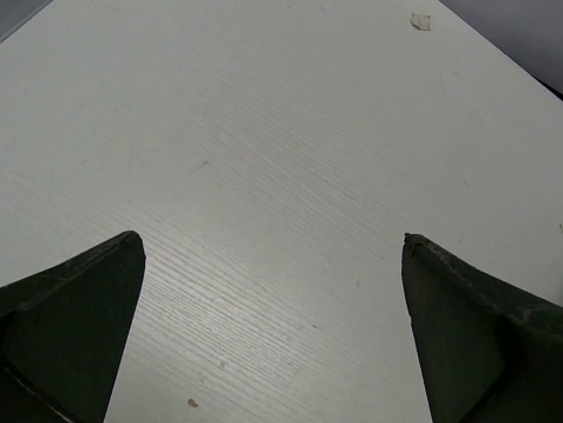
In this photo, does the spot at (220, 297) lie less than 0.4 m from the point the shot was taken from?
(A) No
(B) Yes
(B) Yes
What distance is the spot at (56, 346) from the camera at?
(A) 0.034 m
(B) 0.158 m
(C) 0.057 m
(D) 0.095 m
(D) 0.095 m
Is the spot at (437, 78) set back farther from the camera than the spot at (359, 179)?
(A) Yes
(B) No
(A) Yes
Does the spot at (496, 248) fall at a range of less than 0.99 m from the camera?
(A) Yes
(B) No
(A) Yes
